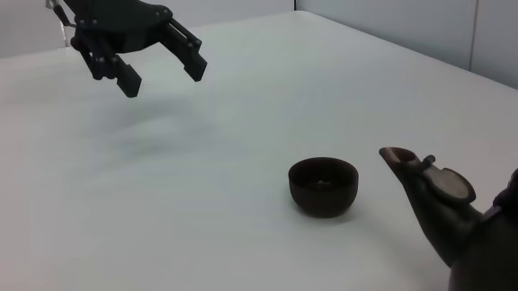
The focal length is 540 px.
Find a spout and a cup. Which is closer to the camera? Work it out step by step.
Spout: at (419, 186), depth ≈ 29.9 cm
Cup: at (324, 185), depth ≈ 41.5 cm
Compare the depths: 29.9 < 41.5
Answer: spout
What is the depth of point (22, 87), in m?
0.69
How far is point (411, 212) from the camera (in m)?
0.40
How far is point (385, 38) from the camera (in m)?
0.80
